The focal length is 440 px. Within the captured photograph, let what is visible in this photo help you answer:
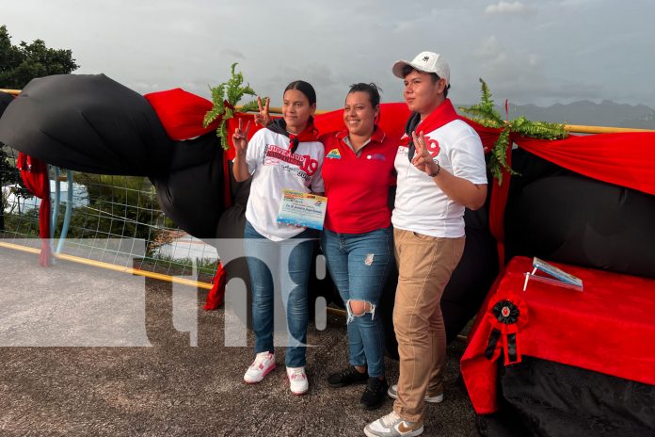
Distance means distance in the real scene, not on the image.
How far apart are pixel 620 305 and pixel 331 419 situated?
1.30 metres

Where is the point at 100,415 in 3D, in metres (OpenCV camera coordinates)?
(-1.04, 0.90, 2.03)

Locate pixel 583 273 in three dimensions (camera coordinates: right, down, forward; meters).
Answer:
(1.18, 0.25, 2.03)

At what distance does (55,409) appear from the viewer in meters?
2.06

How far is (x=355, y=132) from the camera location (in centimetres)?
191

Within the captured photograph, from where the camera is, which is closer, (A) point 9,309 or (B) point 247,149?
(B) point 247,149

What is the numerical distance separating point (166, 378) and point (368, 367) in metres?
1.06

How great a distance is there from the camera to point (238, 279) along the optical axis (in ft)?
8.61

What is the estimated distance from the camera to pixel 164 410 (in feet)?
6.80

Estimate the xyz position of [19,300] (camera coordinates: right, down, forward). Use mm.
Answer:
(-2221, 593, 3189)

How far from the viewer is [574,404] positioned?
1.64m

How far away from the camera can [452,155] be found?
5.24 ft

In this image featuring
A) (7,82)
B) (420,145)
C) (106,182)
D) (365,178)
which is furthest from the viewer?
(7,82)

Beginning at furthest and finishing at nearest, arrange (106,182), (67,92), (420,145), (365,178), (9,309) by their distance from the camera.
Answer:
(106,182) → (9,309) → (67,92) → (365,178) → (420,145)

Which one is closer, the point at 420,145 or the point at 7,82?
the point at 420,145

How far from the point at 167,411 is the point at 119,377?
44 cm

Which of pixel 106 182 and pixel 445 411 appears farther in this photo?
pixel 106 182

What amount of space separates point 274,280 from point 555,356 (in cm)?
126

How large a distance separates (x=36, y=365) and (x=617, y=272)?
3.01 m

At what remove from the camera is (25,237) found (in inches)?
176

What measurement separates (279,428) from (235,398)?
1.02 ft

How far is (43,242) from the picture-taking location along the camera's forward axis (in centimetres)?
379

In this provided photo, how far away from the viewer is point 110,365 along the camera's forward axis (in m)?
2.43
